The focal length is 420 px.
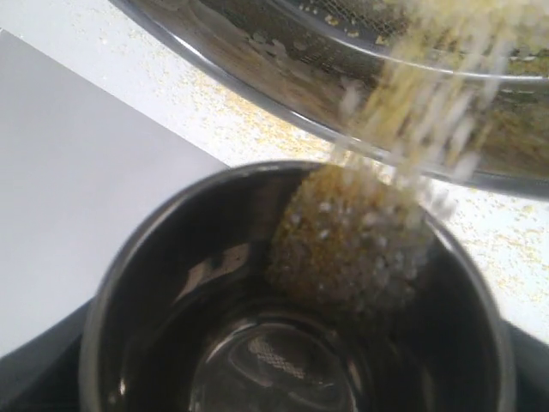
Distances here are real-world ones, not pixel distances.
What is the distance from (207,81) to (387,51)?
182 millimetres

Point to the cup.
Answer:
[172, 284]

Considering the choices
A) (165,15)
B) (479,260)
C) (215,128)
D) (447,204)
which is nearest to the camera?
(165,15)

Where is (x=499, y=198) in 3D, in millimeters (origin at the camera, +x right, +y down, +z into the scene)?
(126, 6, 238)

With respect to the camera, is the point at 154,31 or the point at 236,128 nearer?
the point at 154,31

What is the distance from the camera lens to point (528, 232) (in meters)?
0.25

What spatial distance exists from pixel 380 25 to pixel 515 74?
0.164ft

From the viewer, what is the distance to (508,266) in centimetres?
31.4

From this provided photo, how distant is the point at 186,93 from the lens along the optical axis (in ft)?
1.19

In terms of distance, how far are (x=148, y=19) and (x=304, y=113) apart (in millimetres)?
66

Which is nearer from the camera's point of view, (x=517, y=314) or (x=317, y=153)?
(x=317, y=153)

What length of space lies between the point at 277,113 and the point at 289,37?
1.29 inches

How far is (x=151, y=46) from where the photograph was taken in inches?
12.36

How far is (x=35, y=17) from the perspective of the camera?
392 mm

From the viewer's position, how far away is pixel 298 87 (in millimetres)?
169

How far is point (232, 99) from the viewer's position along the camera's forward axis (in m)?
0.32

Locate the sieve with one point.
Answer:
(258, 60)

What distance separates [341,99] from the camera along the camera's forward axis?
0.553 ft

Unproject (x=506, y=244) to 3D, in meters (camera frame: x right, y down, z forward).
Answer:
(0.156, 0.038, 0.285)
